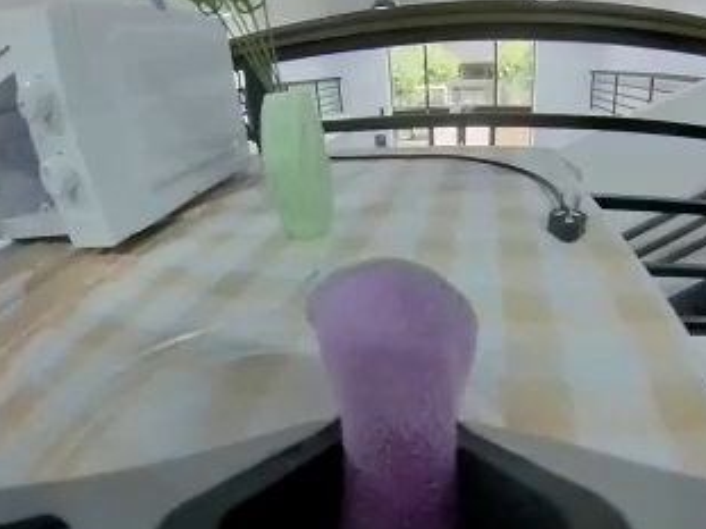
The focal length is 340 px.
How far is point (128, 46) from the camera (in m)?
0.26
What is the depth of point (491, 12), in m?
0.56
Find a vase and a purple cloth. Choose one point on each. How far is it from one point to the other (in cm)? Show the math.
Vase: at (293, 144), depth ≈ 25.6 cm
Purple cloth: at (396, 330), depth ≈ 9.5 cm
Difference across the image ≈ 13.5 cm
Depth difference = 25.6 - 9.5 = 16.1 cm
Total distance = √(difference across the image² + depth difference²) = √(13.5² + 16.1²) = 21.0 cm
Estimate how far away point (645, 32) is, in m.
0.51
